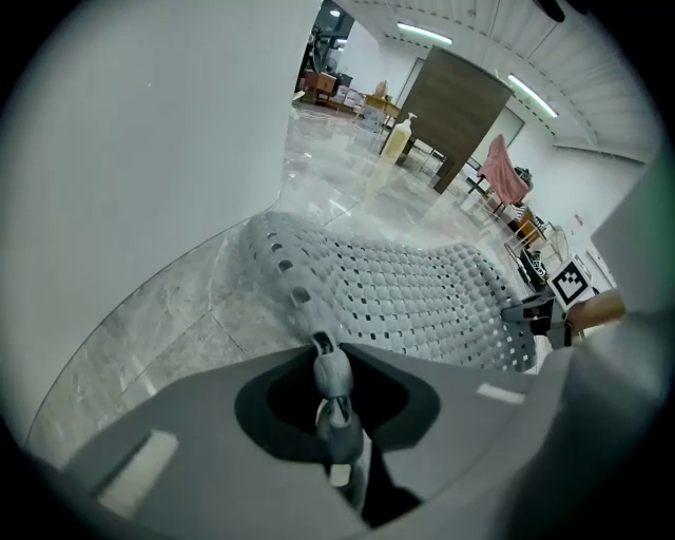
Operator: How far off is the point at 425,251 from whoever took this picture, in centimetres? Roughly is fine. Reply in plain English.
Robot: 35 cm.
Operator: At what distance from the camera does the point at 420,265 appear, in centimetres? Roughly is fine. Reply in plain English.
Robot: I'd estimate 30 cm.
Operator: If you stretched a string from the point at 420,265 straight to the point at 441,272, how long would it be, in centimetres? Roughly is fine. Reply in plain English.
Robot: My estimate is 6 cm.
